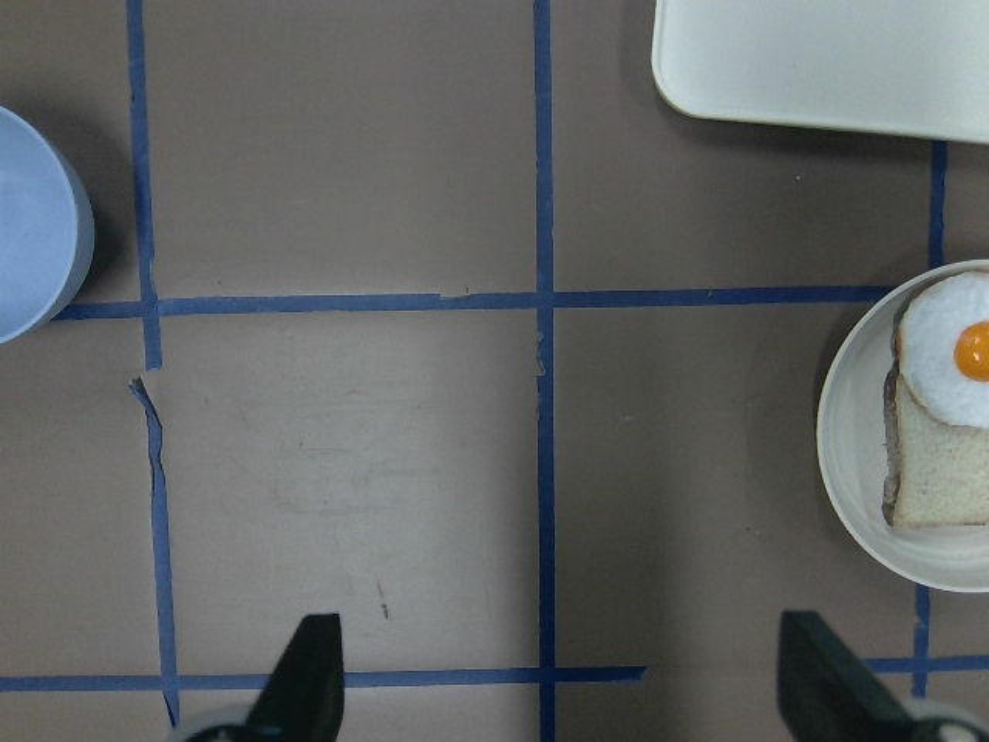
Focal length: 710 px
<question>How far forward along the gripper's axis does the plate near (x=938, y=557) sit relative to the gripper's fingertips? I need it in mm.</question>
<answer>277mm</answer>
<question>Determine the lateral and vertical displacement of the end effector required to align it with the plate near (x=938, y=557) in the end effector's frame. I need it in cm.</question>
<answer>26.3cm right, then 8.7cm down</answer>
